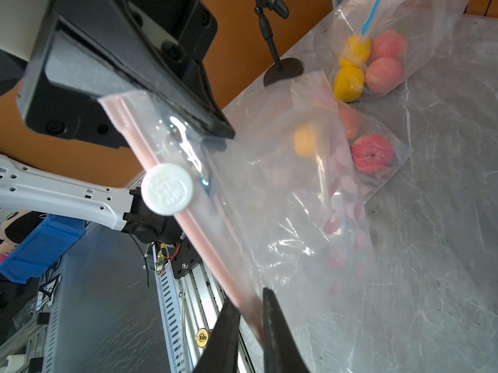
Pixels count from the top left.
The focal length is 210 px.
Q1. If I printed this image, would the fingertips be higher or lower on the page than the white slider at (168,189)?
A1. lower

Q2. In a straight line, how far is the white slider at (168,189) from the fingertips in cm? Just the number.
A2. 6.4

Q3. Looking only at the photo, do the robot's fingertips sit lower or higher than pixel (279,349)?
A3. higher

